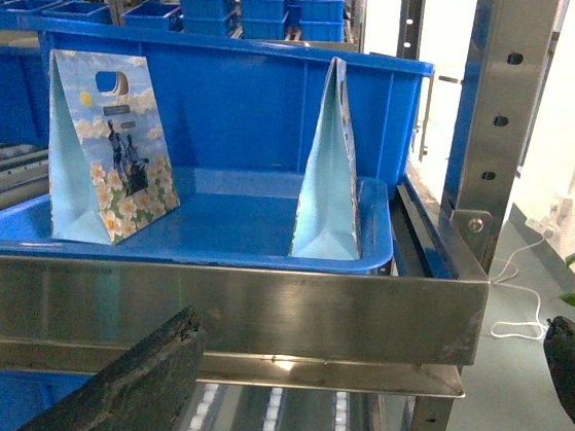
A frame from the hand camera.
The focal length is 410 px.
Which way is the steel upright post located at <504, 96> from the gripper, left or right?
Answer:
Right.
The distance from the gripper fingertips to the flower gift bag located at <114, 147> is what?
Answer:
34.3 cm.
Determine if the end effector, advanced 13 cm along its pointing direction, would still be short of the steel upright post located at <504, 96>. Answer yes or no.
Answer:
Yes.
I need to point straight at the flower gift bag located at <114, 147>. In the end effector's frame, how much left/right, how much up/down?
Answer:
Left 20.8 cm and down 5.0 cm.
